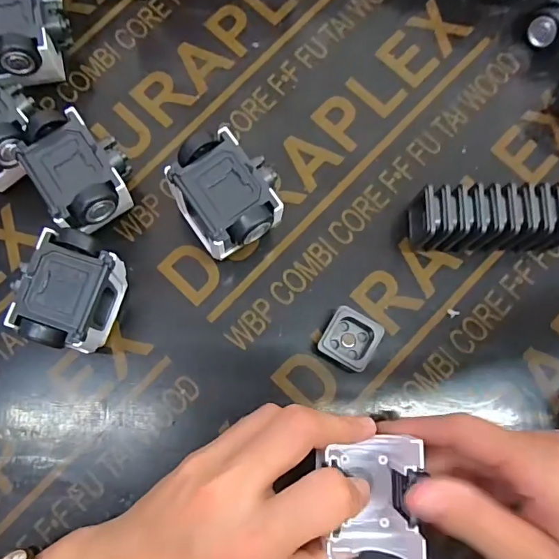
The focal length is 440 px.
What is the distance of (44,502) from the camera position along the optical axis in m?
0.223

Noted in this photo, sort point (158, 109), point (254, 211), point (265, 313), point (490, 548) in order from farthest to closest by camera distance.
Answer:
point (158, 109) → point (265, 313) → point (254, 211) → point (490, 548)

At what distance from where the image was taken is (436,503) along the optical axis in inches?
7.02

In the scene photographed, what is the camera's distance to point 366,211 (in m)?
0.295

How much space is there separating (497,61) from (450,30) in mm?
37

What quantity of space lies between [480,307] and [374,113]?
0.142 m

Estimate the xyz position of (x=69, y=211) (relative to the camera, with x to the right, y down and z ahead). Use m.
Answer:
(-0.115, -0.036, 0.235)

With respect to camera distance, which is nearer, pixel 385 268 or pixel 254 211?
pixel 254 211

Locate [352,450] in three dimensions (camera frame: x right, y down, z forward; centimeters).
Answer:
(3.7, 9.0, 22.4)

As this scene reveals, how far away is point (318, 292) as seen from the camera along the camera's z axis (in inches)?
10.86

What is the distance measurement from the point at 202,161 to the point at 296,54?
0.402ft

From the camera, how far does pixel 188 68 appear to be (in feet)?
1.027

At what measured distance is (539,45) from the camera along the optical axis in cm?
33.2

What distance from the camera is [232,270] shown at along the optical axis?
27.7 cm

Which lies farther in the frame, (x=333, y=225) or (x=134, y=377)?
(x=333, y=225)

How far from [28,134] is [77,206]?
52 mm

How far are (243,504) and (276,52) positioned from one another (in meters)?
0.286

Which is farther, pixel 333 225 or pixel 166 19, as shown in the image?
pixel 166 19

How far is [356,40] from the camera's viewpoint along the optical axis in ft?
1.084

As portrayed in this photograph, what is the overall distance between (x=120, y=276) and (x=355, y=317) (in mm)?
139

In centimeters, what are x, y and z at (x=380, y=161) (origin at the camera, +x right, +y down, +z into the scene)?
(6.2, -7.1, 30.6)

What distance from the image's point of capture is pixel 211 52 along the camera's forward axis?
1.043 ft

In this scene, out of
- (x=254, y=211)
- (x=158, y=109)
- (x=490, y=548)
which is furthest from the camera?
(x=158, y=109)
